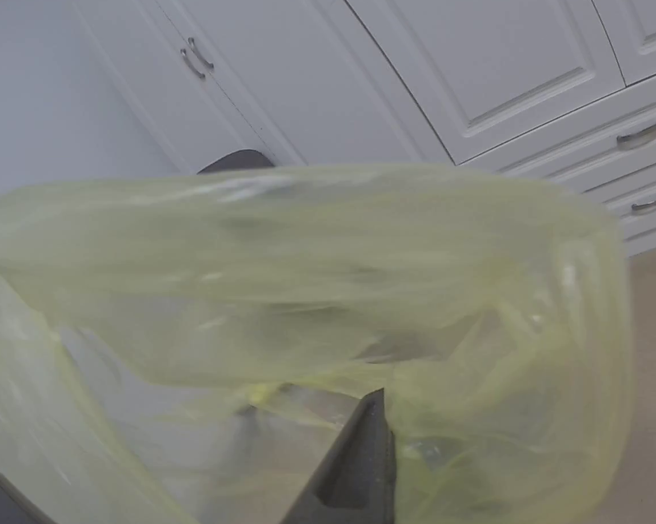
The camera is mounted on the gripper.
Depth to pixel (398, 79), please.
I'd estimate 52.5 centimetres.
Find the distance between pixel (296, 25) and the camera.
Looks like 53.0 centimetres.
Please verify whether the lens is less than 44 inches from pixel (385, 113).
yes
